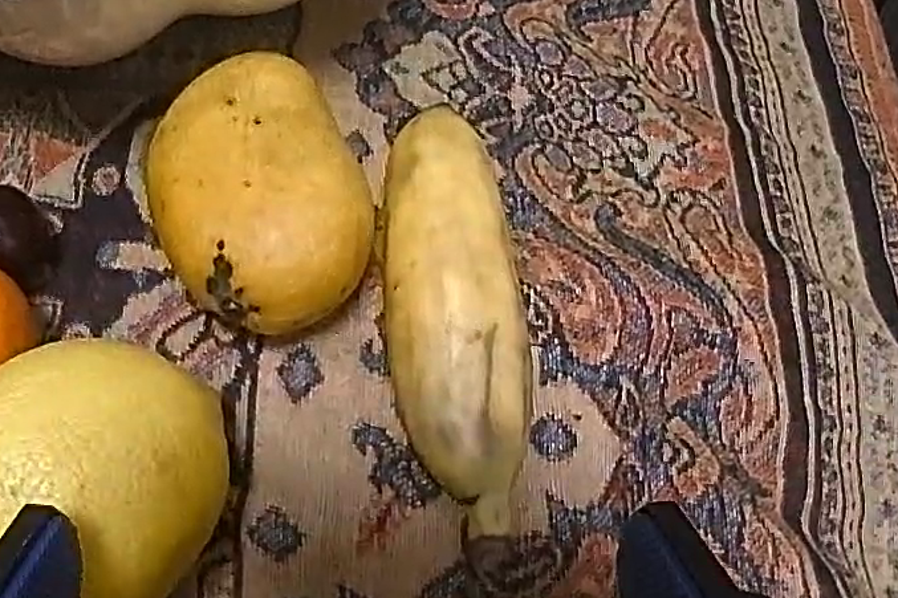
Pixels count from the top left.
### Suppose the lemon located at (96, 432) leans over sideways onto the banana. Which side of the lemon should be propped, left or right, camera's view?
right

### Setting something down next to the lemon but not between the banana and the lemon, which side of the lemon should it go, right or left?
left

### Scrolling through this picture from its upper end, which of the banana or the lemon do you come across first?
the banana

